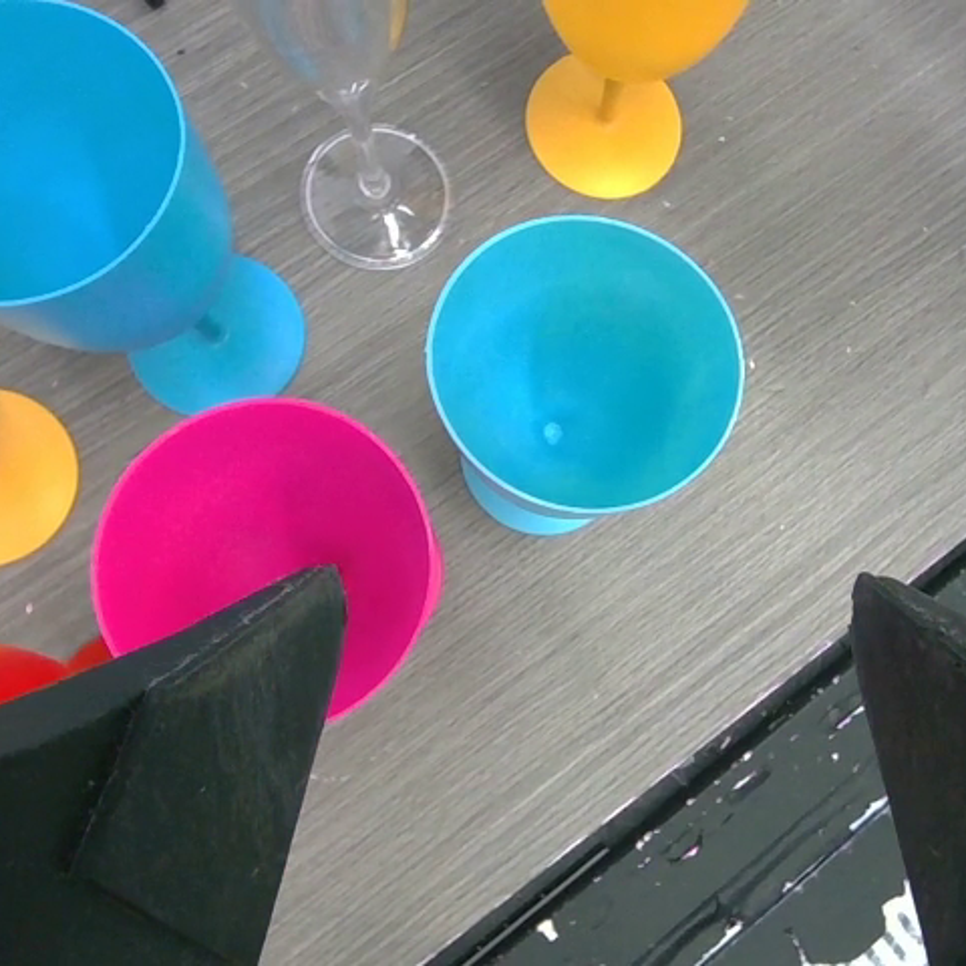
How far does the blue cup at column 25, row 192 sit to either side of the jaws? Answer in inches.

7.2 inches left

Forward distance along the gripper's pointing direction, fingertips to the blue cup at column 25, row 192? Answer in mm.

167 millimeters

